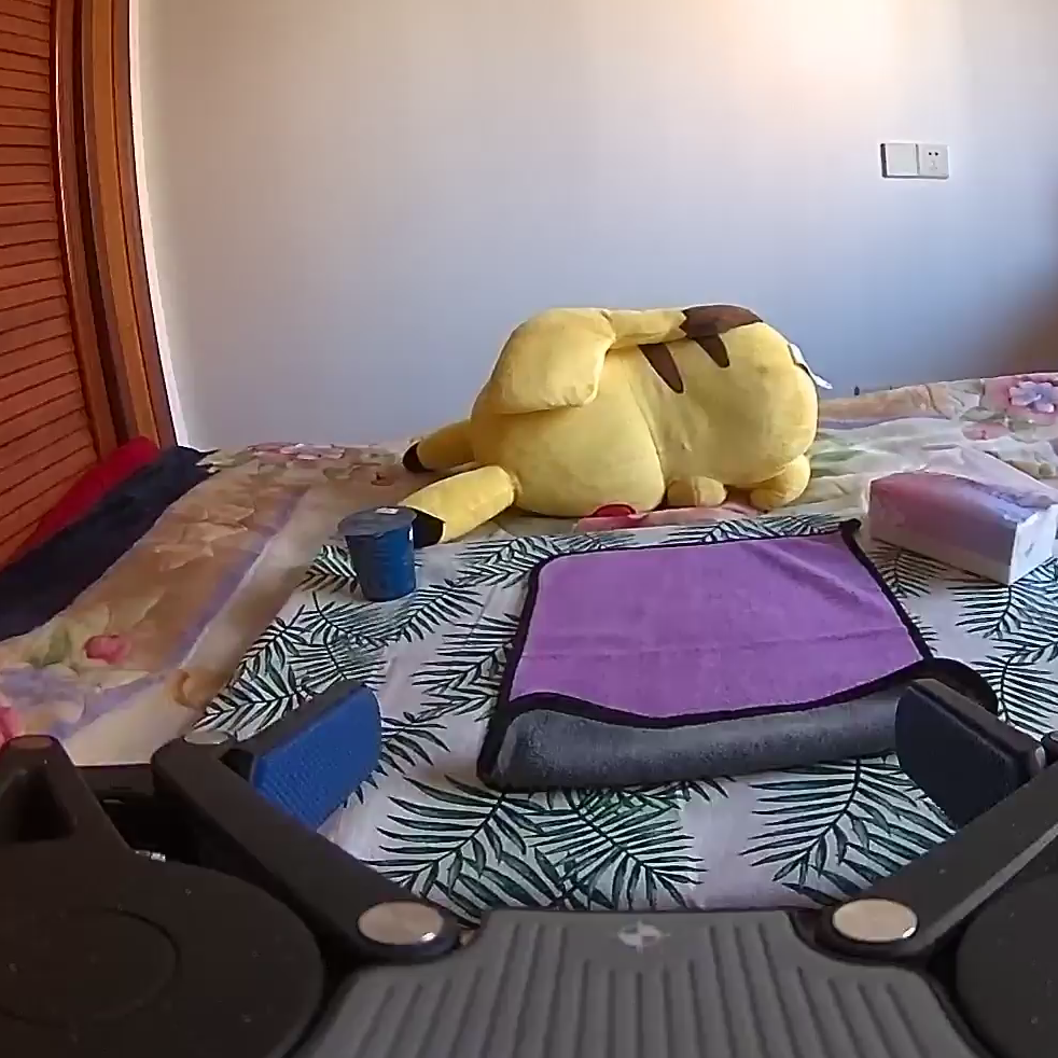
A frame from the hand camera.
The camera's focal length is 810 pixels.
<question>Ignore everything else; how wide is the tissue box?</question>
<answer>About 7.5 centimetres.</answer>
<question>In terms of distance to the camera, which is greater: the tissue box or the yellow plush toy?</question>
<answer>The yellow plush toy.</answer>
